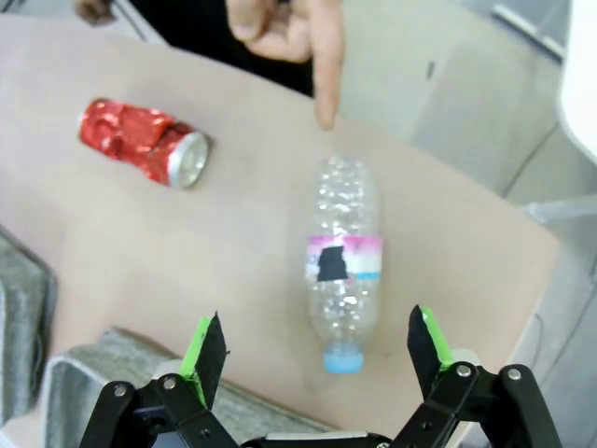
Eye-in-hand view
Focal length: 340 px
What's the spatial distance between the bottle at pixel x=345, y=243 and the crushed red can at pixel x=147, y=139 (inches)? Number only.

7.2

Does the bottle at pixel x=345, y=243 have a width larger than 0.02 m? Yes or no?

Yes

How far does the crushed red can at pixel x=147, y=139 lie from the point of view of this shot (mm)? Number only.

262

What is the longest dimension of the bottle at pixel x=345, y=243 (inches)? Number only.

7.1

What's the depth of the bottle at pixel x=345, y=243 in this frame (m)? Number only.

0.248

